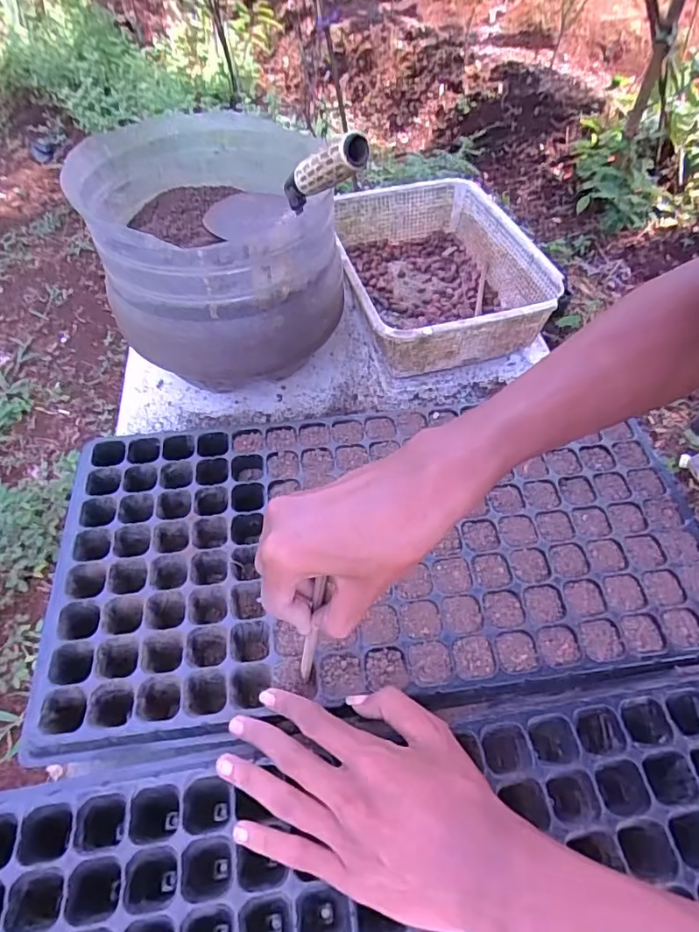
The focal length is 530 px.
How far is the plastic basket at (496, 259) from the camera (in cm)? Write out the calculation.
Endpoints: (346, 276), (563, 278)
Actual size ≈ 26.4 cm
Size in the image = √((563 − 346)² + (278 − 276)²) = 217 px
Distance = focal length × actual size / size in the image = 530 × 26.4 / 217 = 64.5 cm
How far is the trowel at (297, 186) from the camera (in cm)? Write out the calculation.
Endpoints: (210, 232), (369, 148)
Actual size ≈ 17.4 cm
Size in the image = √((369 − 210)² + (232 − 148)²) = 180 px
Distance = focal length × actual size / size in the image = 530 × 17.4 / 180 = 51.2 cm
